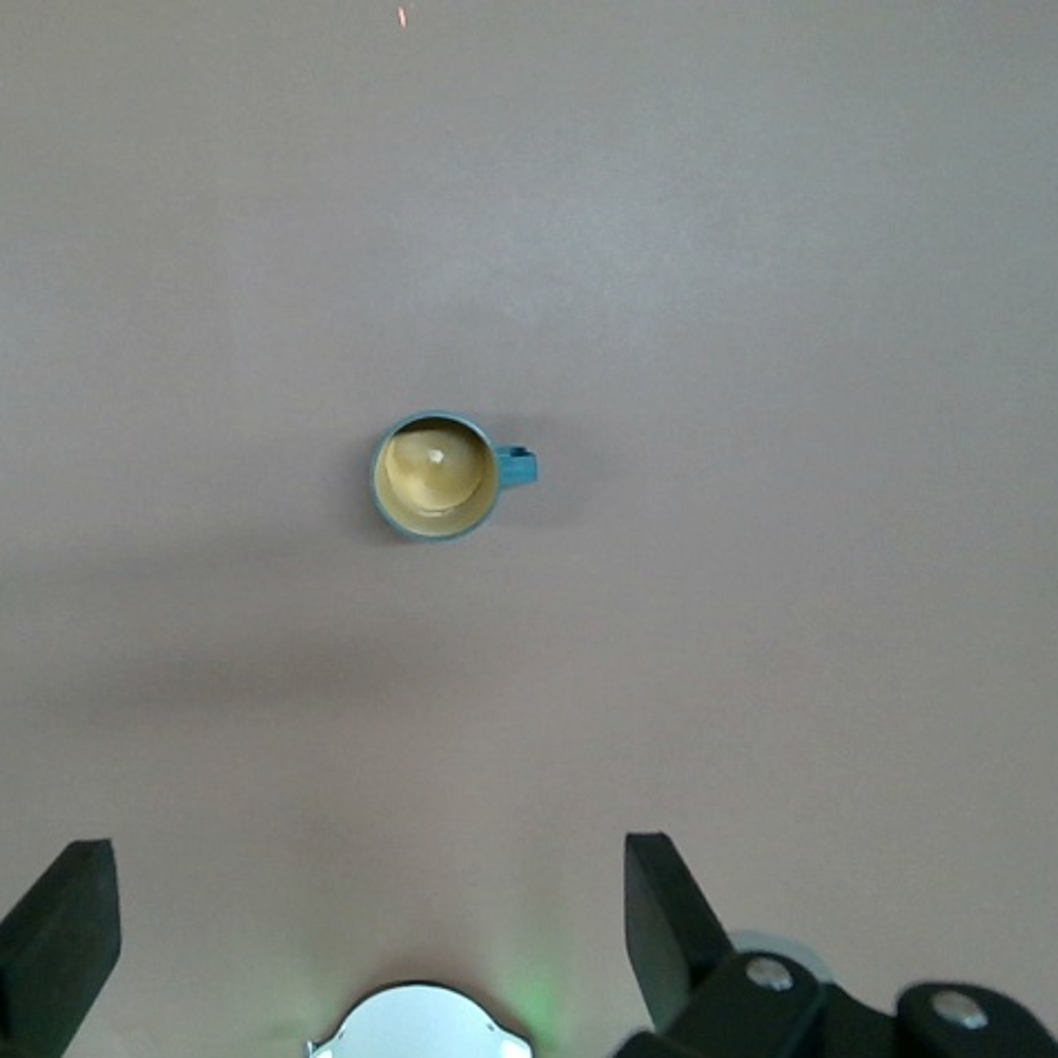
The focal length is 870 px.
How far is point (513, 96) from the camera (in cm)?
58.3
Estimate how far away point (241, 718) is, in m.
0.675
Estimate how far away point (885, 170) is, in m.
0.585
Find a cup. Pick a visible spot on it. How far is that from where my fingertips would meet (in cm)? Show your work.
Where the fingertips would meet: at (372, 851), depth ≈ 16.4 cm
Cup: at (439, 477), depth ≈ 62.2 cm
Forward = object depth − fingertip depth = 62.2 − 16.4 = 45.8 cm
Right of the fingertips ≈ 1.9 cm
Down from the fingertips ≈ -10.3 cm
Distance = √(forward² + right² + down²) = √(45.8² + 1.9² + (-10.3)²) = 47.0 cm
